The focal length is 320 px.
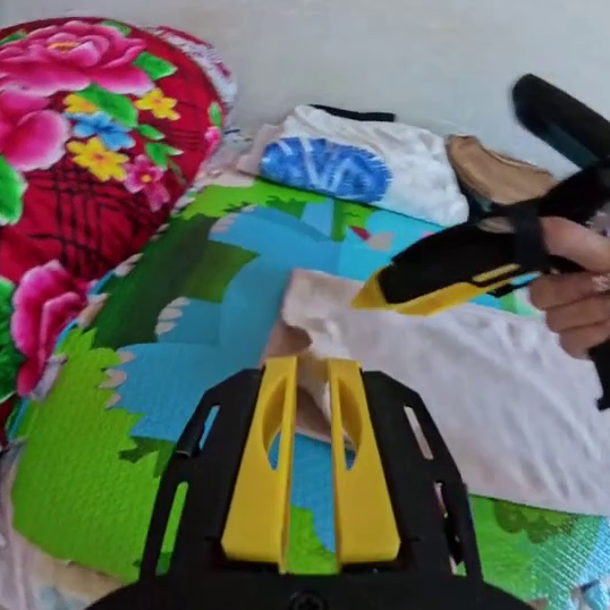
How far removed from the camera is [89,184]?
0.275 m

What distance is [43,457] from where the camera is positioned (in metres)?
0.172

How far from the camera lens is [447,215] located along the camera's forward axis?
549mm

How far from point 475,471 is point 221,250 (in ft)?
1.187

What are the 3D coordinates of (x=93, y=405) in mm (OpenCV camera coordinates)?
(-166, 72, 209)

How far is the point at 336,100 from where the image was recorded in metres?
0.785

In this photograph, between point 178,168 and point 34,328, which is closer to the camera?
point 34,328

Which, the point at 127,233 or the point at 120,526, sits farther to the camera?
the point at 127,233

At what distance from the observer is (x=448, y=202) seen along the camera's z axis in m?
0.546

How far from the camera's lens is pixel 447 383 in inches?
11.35

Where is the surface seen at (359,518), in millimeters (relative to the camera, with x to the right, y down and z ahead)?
(12, 47, 60)

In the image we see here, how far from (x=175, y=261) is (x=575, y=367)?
534 mm

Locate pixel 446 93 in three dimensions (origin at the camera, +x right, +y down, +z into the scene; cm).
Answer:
(37.5, -59.6, 73.9)

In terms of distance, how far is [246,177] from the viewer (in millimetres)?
589

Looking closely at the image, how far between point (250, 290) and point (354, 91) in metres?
0.732

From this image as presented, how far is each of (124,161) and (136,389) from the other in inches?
10.79

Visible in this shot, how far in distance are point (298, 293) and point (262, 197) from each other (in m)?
0.254

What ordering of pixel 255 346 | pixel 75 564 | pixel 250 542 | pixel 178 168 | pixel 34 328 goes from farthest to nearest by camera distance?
pixel 178 168, pixel 255 346, pixel 34 328, pixel 75 564, pixel 250 542

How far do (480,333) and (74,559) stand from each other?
1.476 feet

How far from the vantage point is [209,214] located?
45.2cm

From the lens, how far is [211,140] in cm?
54.4

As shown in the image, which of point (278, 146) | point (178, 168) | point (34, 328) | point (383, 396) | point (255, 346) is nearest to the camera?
point (383, 396)

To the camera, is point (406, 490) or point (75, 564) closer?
point (406, 490)
